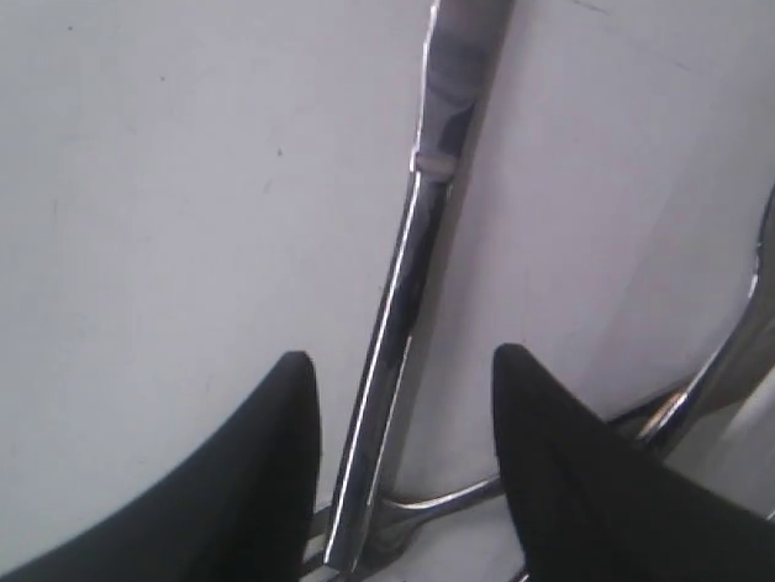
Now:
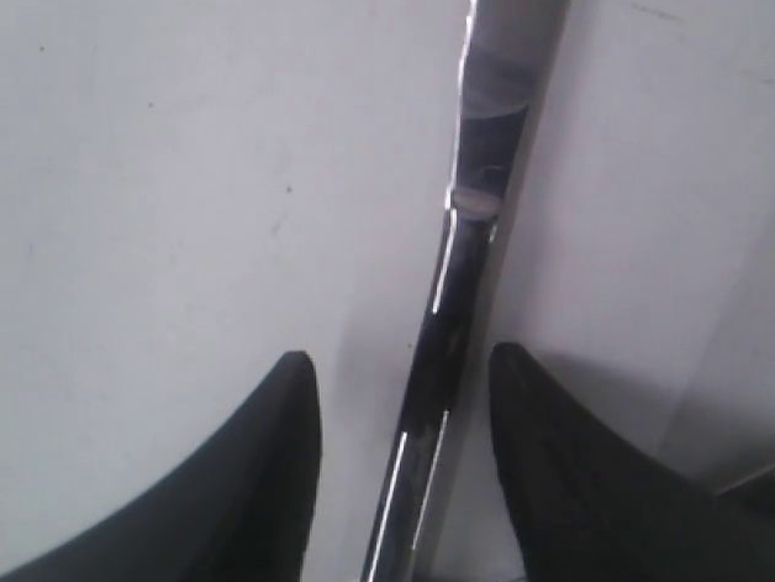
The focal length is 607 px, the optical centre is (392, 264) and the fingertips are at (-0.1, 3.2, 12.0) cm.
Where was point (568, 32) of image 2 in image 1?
[514, 23]
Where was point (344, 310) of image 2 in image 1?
[325, 258]
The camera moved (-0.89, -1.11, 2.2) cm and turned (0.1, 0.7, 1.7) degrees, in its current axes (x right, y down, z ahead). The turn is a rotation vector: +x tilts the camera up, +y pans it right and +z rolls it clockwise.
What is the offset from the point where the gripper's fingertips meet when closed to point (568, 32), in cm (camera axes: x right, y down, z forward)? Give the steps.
Match in image 1: (514, 23)
Lens distortion: small
With the camera's turn undone = (514, 23) rotated by (-0.1, -0.7, -1.7) degrees = (499, 21)
Shift in x = 499 - 568 = -69 px
Pixels from centre = 499 - 392 = 107 px
Depth = (focal length * move right - pixels from centre * move ahead) / shift = (607 * (-0.89) - 107 * 2.2) / (-69) = (-540.23 - 235.4) / (-69) = -775.63 / (-69) = 11.2 cm
Right of the camera = (x - centre x) * depth / focal length = (568 - 392) * 11.2 / 607 = 3.2 cm
Down from the camera = (y - centre y) * depth / focal length = (32 - 264) * 11.2 / 607 = -4.3 cm
Offset = (right, down, depth) - fingertips = (3.2, -4.3, 11.2) - (-0.1, 3.2, 12.0) = (3.3, -7.5, -0.8) cm
Between the fingers? no
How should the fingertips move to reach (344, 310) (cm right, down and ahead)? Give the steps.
Match in image 1: (325, 258)
Lens distortion: small
With the camera's turn undone = (325, 258) rotated by (-0.1, -0.7, -1.7) degrees = (317, 261)
Shift in y = 261 - 310 = -49 px
Pixels from centre = 261 - 264 = -3 px
Depth = (focal length * move down - pixels from centre * move ahead) / shift = (607 * (-1.11) - (-3) * 2.2) / (-49) = (-673.77 - (-6.6)) / (-49) = -667.17 / (-49) = 13.6 cm
Right of the camera = (x - centre x) * depth / focal length = (344 - 392) * 13.6 / 607 = -1.1 cm
Down from the camera = (y - centre y) * depth / focal length = (310 - 264) * 13.6 / 607 = 1.0 cm
Offset = (right, down, depth) - fingertips = (-1.1, 1.0, 13.6) - (-0.1, 3.2, 12.0) = (-1.0, -2.2, 1.6) cm
Between the fingers? no
